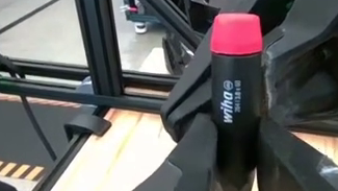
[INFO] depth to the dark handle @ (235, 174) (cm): 9.4
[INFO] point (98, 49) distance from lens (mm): 449
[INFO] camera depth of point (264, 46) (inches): 4.3
